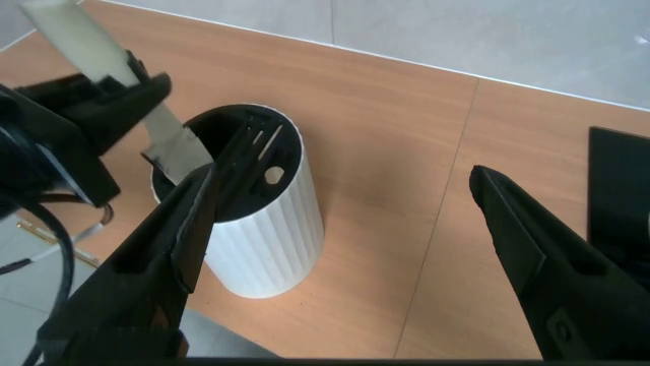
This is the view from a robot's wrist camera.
Q: Please report the distance between the lens and the white holder located at (266, 239). [cm]
A: Roughly 32.3 cm.
Q: Please report the distance between the lens and point (323, 252). [cm]
A: Roughly 47.6 cm.
Q: Please report the distance between the lens and point (546, 150). [cm]
A: Roughly 56.5 cm.
Q: Please report the distance between the lens and point (359, 137). [cm]
A: Roughly 60.9 cm.
Q: Please report the distance between the lens and point (337, 106). [cm]
A: Roughly 66.5 cm.
